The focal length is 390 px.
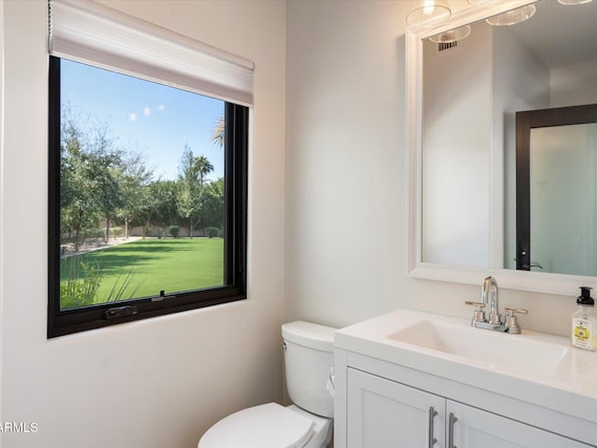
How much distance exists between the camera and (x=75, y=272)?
4.66ft

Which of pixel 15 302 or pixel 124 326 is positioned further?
pixel 124 326

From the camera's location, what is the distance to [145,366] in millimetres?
1489

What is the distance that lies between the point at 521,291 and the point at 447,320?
0.85 ft

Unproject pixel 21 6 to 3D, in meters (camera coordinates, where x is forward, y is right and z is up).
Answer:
(1.18, -0.84, 0.66)

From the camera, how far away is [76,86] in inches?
55.2

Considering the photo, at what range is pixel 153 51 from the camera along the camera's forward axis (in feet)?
4.90

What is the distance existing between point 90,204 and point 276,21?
50.9 inches

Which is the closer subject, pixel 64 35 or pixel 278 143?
pixel 64 35

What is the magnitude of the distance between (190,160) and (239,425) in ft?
3.69

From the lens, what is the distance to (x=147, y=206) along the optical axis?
1625 mm

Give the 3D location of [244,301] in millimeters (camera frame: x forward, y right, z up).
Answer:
(1881, -258, -374)

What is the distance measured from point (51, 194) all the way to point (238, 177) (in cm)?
82

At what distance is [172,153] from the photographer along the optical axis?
1.71 metres

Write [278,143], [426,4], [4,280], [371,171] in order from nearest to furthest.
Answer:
[4,280], [426,4], [371,171], [278,143]

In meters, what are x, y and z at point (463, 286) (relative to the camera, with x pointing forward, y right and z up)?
(1.41, 0.60, -0.23)

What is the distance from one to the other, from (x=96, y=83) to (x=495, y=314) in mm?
1633

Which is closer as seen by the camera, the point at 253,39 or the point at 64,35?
the point at 64,35

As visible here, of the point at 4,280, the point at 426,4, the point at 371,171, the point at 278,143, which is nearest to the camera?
the point at 4,280

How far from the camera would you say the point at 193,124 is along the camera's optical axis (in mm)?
1784

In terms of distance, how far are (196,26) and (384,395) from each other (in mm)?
1581

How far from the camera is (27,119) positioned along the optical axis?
3.96ft

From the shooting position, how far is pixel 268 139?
1.98 m
